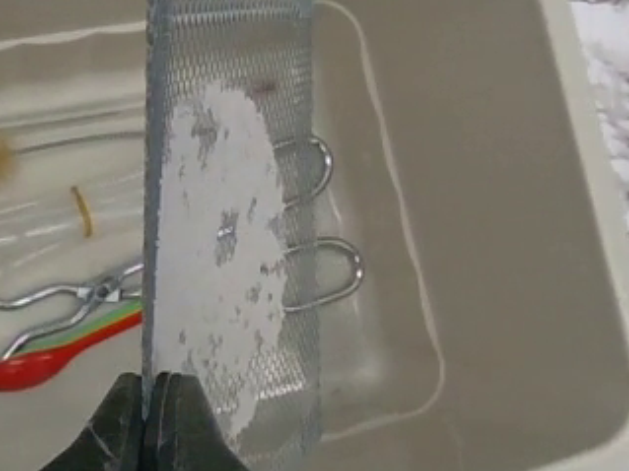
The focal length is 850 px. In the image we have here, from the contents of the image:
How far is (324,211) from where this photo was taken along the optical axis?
1.295 feet

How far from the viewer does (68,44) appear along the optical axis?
335 millimetres

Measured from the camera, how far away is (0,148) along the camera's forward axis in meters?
0.345

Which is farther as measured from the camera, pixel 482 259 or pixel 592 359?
pixel 482 259

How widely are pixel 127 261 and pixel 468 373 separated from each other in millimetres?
148

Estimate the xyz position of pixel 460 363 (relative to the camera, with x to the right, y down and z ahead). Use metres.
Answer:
(0.058, 0.052, 0.355)

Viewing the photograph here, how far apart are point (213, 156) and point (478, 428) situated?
0.197 m

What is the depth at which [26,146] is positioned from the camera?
1.147ft

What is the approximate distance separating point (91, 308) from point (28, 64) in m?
0.103

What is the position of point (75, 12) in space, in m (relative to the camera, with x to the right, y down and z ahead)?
(-0.089, -0.083, 0.315)

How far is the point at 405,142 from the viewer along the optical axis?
1.200ft

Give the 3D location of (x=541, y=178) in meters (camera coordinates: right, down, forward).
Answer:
(0.075, -0.019, 0.299)

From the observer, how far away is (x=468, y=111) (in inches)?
12.84

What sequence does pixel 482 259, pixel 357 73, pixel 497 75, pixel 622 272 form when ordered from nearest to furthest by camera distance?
pixel 622 272 → pixel 497 75 → pixel 482 259 → pixel 357 73

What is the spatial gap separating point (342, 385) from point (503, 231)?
0.118 meters

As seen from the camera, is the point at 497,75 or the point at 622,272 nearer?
the point at 622,272

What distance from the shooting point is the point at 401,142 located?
368 mm

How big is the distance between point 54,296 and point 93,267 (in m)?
0.021

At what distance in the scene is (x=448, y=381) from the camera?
362mm

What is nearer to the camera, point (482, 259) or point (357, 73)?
point (482, 259)

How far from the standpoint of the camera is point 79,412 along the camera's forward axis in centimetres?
34.7

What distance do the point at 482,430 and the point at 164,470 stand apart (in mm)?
241

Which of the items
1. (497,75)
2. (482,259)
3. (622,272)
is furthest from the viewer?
(482,259)
